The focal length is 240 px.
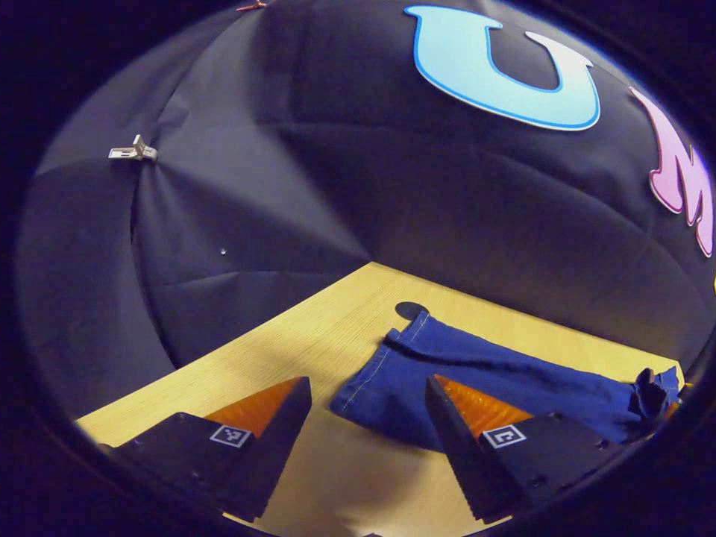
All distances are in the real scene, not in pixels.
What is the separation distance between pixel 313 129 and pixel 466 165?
0.892 ft

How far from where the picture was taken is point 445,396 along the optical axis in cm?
11.1

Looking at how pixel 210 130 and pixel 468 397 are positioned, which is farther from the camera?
pixel 210 130

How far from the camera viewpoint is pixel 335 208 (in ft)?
1.46

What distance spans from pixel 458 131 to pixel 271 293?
0.45 m

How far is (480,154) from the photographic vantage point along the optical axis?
0.26 m

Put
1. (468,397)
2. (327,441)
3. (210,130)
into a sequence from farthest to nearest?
1. (210,130)
2. (327,441)
3. (468,397)

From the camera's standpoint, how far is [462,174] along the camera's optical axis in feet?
0.97

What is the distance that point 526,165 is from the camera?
9.30 inches

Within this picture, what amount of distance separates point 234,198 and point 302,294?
25.0cm

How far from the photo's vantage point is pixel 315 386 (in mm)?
205

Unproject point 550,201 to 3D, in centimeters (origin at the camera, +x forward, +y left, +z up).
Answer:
(24.3, -27.0, 11.1)

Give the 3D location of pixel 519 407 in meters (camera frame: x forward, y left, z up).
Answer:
(0.170, -0.171, -0.170)

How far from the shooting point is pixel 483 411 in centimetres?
8.6

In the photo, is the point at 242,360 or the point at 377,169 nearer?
the point at 242,360

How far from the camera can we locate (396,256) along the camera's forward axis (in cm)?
45.1

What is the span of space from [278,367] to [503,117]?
44.2 centimetres

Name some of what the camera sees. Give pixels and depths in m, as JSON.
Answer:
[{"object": "cuffs", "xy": [412, 330], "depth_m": 0.291}]
